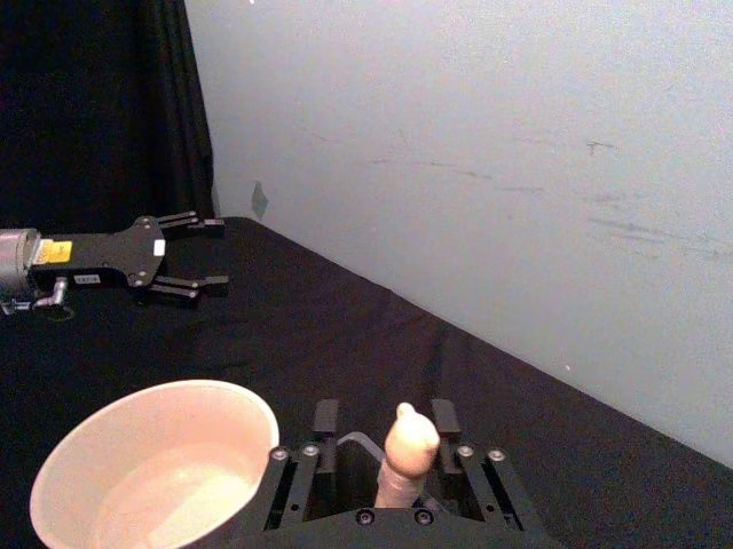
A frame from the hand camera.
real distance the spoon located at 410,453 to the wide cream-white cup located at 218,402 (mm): 207
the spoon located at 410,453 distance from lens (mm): 150
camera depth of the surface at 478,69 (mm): 421
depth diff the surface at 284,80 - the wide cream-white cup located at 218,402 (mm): 366
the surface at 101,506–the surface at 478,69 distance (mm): 455
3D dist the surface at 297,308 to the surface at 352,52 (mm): 324
